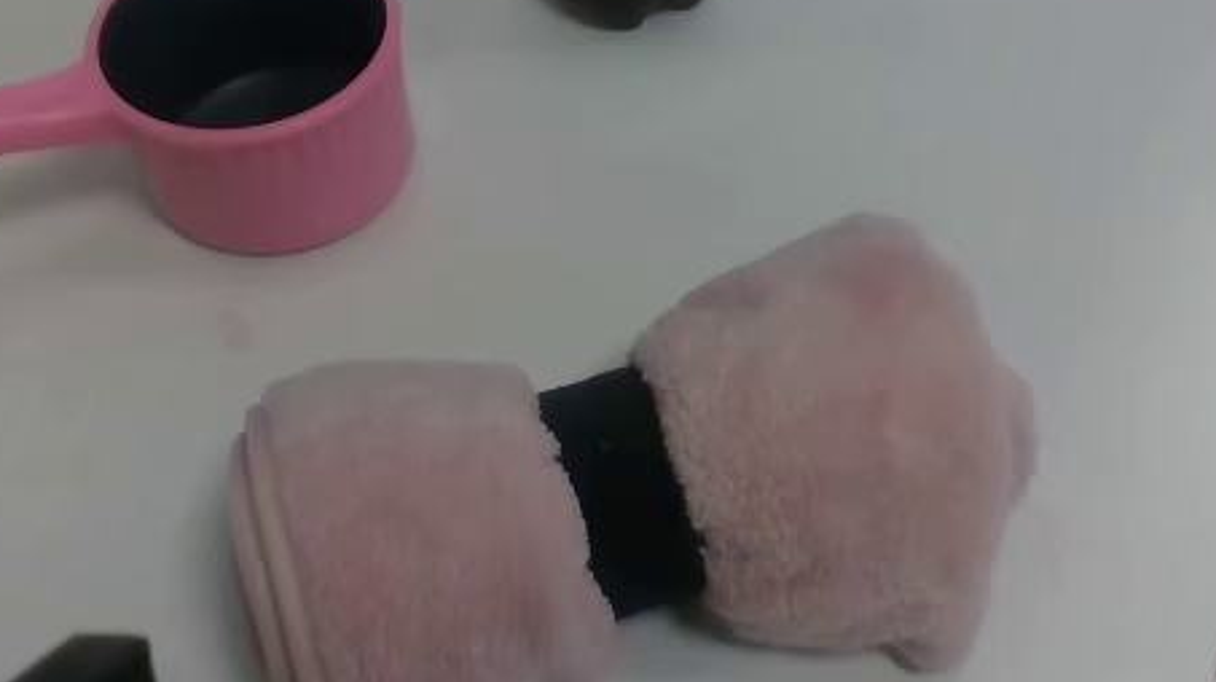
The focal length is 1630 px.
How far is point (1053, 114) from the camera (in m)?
0.530
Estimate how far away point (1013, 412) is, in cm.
38.4
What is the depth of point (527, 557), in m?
0.355
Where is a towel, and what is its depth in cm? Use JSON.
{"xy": [830, 441], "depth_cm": 36.5}
